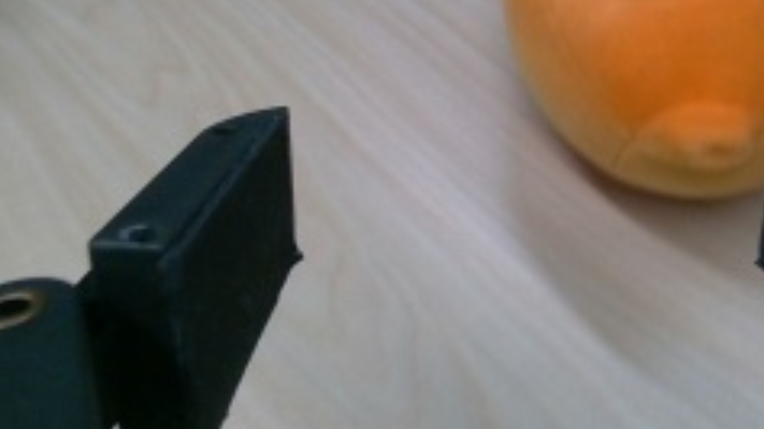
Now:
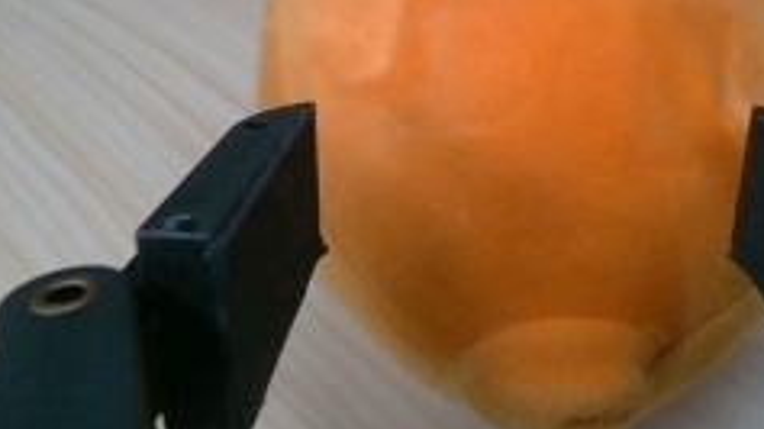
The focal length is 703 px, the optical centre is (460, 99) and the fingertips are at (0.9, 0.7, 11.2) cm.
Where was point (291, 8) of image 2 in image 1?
out of view
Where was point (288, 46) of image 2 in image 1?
out of view
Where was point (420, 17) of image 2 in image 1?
out of view
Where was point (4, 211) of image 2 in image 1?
[284, 63]
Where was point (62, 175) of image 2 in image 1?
[322, 47]
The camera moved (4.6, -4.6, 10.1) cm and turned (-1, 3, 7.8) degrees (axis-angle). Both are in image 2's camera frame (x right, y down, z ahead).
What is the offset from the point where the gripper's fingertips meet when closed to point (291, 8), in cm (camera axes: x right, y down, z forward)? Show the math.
Same point in image 1: out of view, so can't triangulate
Estimated depth ≈ 14.7 cm
Right of the camera = (x - centre x) × depth / focal length = (291 - 460) × 14.7 / 703 = -3.5 cm
Down from the camera = (y - centre y) × depth / focal length = (8 - 99) × 14.7 / 703 = -1.9 cm
From the fingertips = (right, down, depth) - fingertips = (-3.5, -1.9, 14.7) - (0.9, 0.7, 11.2) = (-4.4, -2.6, 3.5) cm
Between the fingers? no
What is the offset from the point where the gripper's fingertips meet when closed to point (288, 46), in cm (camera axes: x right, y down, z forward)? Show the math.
Same point in image 1: out of view, so can't triangulate
Estimated depth ≈ 14.3 cm
Right of the camera = (x - centre x) × depth / focal length = (288 - 460) × 14.3 / 703 = -3.5 cm
Down from the camera = (y - centre y) × depth / focal length = (46 - 99) × 14.3 / 703 = -1.1 cm
From the fingertips = (right, down, depth) - fingertips = (-3.5, -1.1, 14.3) - (0.9, 0.7, 11.2) = (-4.4, -1.8, 3.1) cm
Between the fingers? no
